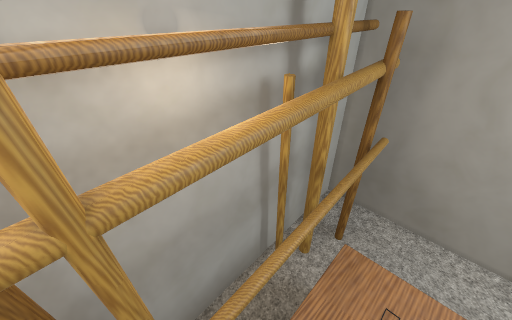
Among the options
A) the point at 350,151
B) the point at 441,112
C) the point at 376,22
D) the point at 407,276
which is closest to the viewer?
the point at 376,22

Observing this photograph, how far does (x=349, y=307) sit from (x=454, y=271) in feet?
5.66

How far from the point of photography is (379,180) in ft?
8.91

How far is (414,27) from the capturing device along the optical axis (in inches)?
75.45

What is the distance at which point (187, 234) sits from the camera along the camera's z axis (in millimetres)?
1502

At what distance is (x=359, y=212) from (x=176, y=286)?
2330 millimetres

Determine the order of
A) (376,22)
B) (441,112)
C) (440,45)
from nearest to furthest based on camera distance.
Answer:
(376,22) → (440,45) → (441,112)

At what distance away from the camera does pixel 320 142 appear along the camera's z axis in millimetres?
1714

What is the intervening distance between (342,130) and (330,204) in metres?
1.67

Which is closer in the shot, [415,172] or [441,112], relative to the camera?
[441,112]

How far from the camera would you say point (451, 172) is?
2.17 m

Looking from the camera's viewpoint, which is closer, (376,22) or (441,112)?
(376,22)

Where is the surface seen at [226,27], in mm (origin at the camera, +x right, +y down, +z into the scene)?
(-145, -650, 1128)

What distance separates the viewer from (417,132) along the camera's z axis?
222.9 centimetres

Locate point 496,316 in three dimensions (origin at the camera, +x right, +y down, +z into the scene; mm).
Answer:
(2066, 1344, 1976)

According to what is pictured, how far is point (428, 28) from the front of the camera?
1859 mm

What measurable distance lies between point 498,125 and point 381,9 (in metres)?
1.34

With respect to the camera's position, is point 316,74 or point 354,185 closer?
point 316,74

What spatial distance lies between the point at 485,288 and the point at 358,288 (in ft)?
5.62

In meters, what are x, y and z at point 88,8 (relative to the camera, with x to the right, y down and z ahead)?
(-0.539, -0.487, 0.740)

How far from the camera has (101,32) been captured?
2.581 ft

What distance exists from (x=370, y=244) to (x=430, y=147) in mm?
1194

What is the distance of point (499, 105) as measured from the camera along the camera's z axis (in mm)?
1765
